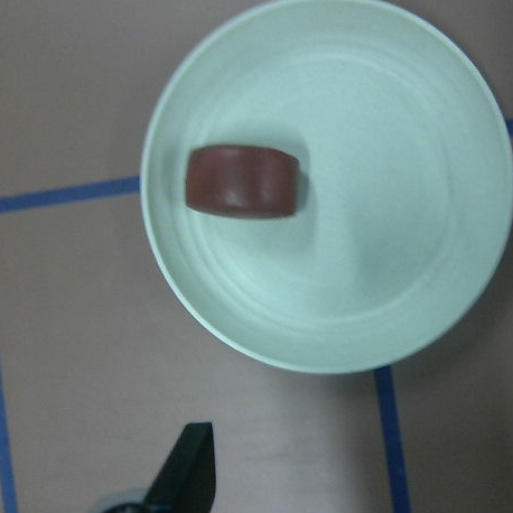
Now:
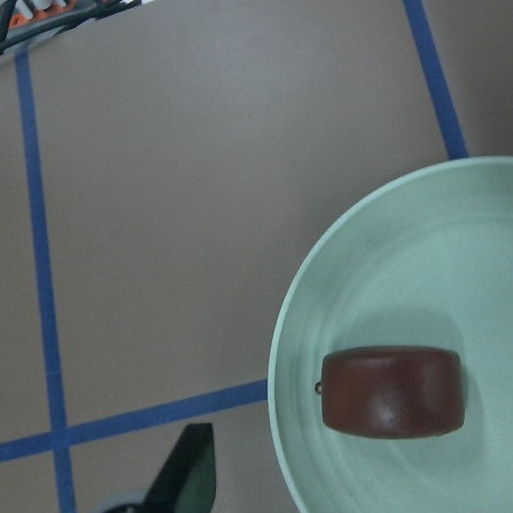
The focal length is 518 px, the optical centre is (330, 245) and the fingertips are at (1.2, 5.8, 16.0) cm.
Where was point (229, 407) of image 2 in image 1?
[118, 194]
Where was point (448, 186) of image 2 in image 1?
[310, 19]
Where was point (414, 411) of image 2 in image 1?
[253, 193]
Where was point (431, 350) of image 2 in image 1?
[275, 150]
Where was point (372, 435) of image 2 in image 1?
[220, 211]
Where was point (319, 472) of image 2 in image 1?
[182, 244]
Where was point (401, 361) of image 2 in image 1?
[246, 153]
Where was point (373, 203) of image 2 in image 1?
[244, 25]
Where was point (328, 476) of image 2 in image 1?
[190, 250]
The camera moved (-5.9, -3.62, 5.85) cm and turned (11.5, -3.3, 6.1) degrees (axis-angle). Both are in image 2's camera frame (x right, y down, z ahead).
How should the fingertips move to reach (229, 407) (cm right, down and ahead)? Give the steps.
Match in image 1: (118, 194)
Lens distortion: small
Corrected for the turn = (118, 194) rotated by (-11.5, 3.3, -6.1) degrees = (153, 319)
Disparity in y = 319 - 407 = -88 px
Pixels from centre = 319 - 245 = 74 px
Depth = (focal length × move down - pixels from centre × move ahead) / disparity = (518 × (-3.62) - 74 × 5.85) / (-88) = (-1875.16 - 432.9) / (-88) = -2308.06 / (-88) = 26.2 cm
Right of the camera = (x - centre x) × depth / focal length = (229 - 330) × 26.2 / 518 = -5.1 cm
Down from the camera = (y - centre y) × depth / focal length = (407 - 245) × 26.2 / 518 = 8.2 cm
Offset = (right, down, depth) - fingertips = (-5.1, 8.2, 26.2) - (1.2, 5.8, 16.0) = (-6.3, 2.4, 10.2) cm
Would the fingertips close on that exact spot? no
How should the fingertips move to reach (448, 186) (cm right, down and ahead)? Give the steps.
Match in image 1: (310, 19)
Lens distortion: small
Corrected for the turn = (310, 19) rotated by (-11.5, 3.3, -6.1) degrees = (323, 136)
Disparity in x = 323 - 448 = -125 px
Pixels from centre = 323 - 330 = -7 px
Depth = (focal length × move right - pixels from centre × move ahead) / disparity = (518 × (-5.9) - (-7) × 5.85) / (-125) = (-3056.2 - (-40.95)) / (-125) = -3015.25 / (-125) = 24.1 cm
Right of the camera = (x - centre x) × depth / focal length = (448 - 330) × 24.1 / 518 = 5.5 cm
Down from the camera = (y - centre y) × depth / focal length = (186 - 245) × 24.1 / 518 = -2.7 cm
Offset = (right, down, depth) - fingertips = (5.5, -2.7, 24.1) - (1.2, 5.8, 16.0) = (4.3, -8.5, 8.1) cm
Would the fingertips close on that exact spot? no
